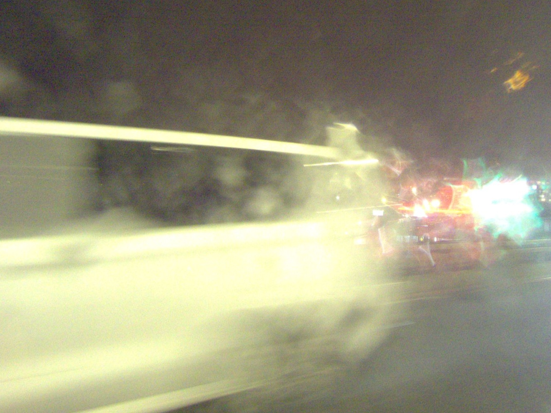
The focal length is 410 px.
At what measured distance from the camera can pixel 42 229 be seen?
2.32 meters

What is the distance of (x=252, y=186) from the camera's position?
288 cm

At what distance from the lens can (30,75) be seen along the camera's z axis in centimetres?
213

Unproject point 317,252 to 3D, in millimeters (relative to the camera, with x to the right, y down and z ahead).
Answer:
(311, 322, 2963)

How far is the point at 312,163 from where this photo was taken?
10.1ft

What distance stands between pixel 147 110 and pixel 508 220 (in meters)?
15.3

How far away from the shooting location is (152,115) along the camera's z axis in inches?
98.9

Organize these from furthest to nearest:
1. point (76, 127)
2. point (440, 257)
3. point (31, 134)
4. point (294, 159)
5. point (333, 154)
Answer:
point (440, 257), point (333, 154), point (294, 159), point (76, 127), point (31, 134)

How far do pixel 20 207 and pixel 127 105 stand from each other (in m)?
0.82

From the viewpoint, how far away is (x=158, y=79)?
238 cm

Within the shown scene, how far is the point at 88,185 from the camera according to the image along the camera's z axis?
2661mm

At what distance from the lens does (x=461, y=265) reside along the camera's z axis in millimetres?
8912

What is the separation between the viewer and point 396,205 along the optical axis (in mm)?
3451

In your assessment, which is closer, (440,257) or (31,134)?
(31,134)

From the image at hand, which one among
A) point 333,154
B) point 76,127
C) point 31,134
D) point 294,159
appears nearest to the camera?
point 31,134

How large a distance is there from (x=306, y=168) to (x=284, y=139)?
0.29 meters

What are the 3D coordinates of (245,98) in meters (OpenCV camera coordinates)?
(-0.20, -0.69, 2.71)

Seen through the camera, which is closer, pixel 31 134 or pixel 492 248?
pixel 31 134

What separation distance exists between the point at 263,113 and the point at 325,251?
1062 millimetres

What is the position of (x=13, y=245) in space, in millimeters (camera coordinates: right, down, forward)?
(-1322, 188, 2152)

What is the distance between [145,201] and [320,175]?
127 centimetres

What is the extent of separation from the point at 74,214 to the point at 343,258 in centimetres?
183
